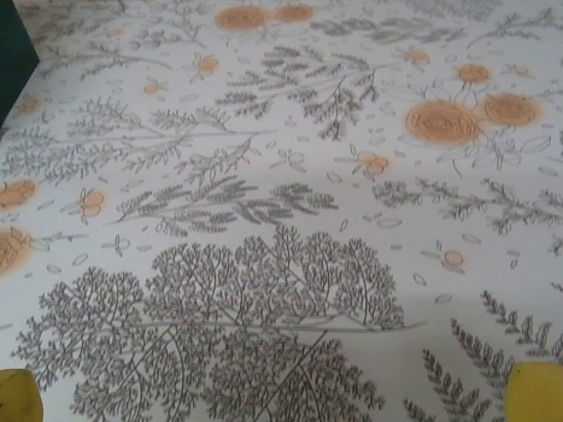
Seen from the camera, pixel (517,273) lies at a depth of 19.9cm.
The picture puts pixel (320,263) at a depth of 20.6cm.
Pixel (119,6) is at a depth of 38.4cm.
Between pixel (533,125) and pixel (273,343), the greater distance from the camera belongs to pixel (533,125).
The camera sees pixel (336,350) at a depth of 17.9cm.
